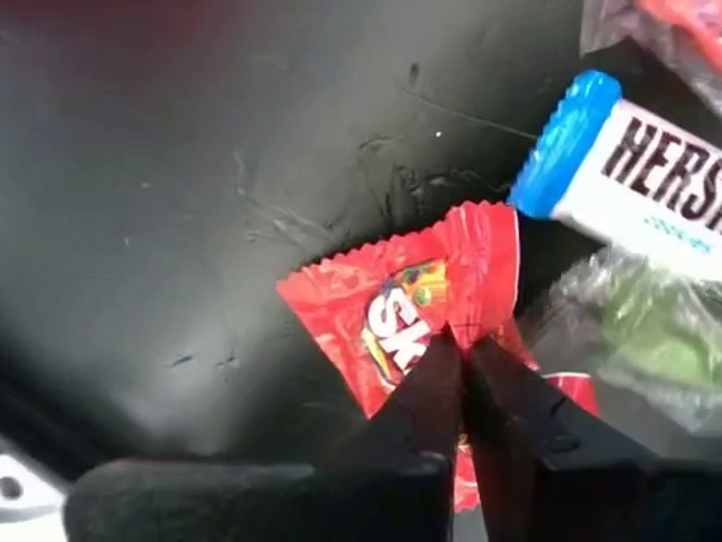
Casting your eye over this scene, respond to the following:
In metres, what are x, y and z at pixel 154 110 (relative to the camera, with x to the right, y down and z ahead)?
(-0.054, -0.042, 0.133)

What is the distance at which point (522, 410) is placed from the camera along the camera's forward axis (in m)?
0.067

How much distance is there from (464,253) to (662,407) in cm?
6.7

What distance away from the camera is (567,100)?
10.4cm

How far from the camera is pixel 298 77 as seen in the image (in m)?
0.121

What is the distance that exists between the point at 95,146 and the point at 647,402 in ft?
0.538

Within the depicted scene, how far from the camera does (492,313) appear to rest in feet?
0.344

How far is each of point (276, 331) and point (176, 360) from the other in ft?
0.122

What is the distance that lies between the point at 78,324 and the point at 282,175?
8.9 centimetres

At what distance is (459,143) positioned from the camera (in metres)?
0.117

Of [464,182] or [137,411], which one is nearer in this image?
[464,182]

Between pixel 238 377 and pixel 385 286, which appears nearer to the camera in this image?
pixel 385 286

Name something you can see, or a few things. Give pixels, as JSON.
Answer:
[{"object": "clear greenish wrapper", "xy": [649, 347]}]

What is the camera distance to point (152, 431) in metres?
0.172

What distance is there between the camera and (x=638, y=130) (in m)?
0.099

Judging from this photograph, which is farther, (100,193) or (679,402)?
(100,193)

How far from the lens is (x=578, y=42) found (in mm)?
104

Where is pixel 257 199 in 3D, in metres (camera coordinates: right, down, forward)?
(-0.028, -0.019, 0.134)
